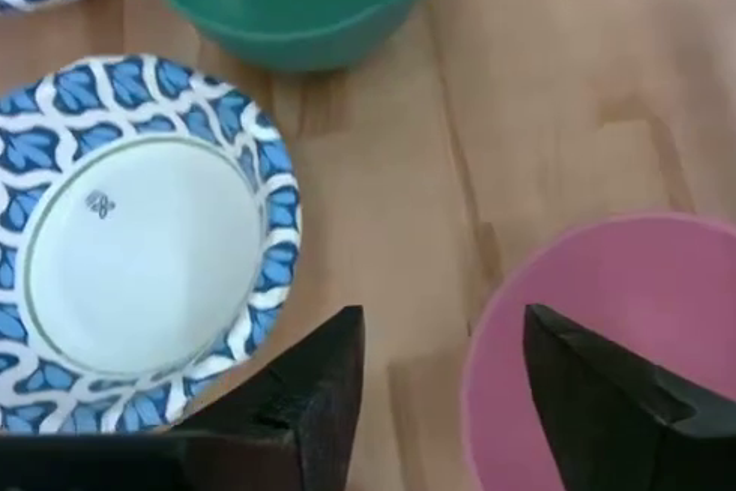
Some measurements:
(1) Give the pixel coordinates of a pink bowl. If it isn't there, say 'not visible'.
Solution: (684, 355)
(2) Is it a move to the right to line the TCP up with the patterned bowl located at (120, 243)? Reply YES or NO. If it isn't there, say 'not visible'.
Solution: NO
